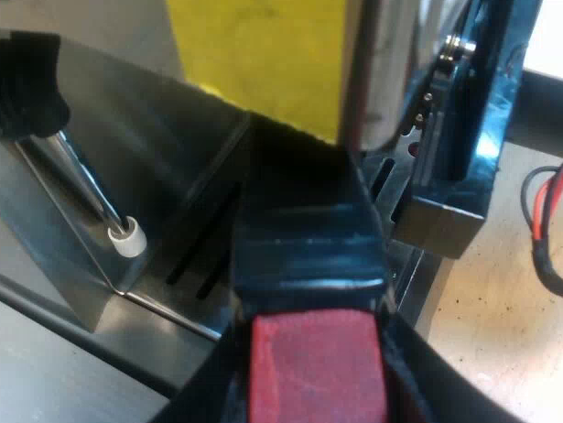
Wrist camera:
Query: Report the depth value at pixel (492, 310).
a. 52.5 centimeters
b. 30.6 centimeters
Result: b
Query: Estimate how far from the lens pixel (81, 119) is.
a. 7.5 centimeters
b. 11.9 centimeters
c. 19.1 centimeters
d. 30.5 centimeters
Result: c
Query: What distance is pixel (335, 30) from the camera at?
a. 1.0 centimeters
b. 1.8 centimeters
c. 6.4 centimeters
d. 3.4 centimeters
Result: c
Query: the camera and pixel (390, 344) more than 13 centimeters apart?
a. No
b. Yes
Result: a
